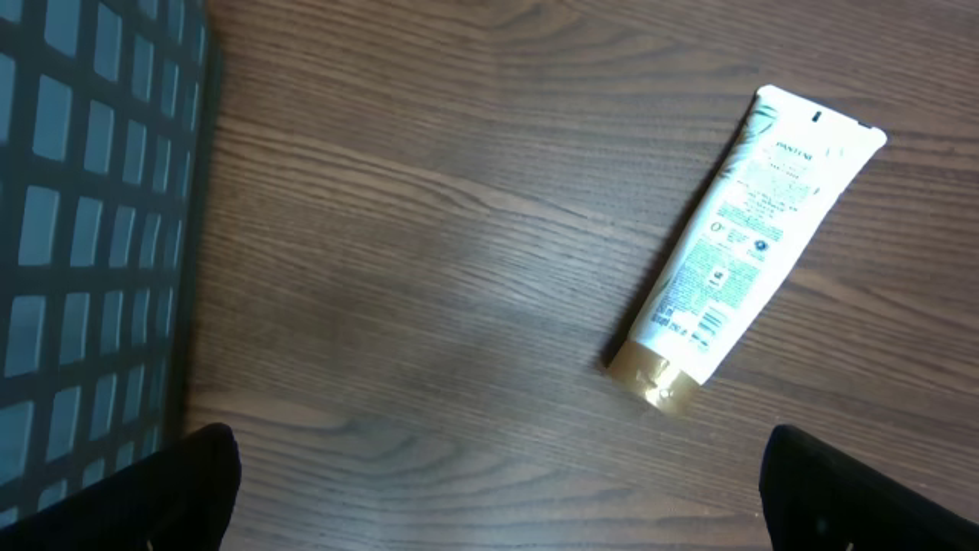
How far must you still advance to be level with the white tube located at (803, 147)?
~22.3 cm.
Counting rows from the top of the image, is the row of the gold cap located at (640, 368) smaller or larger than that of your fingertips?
Smaller.
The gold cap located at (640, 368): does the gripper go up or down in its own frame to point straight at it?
Down.
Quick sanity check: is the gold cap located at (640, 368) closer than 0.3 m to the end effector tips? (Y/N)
Y.
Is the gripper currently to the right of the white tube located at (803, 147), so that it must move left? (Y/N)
N.
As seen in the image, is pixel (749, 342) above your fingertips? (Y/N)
Y.
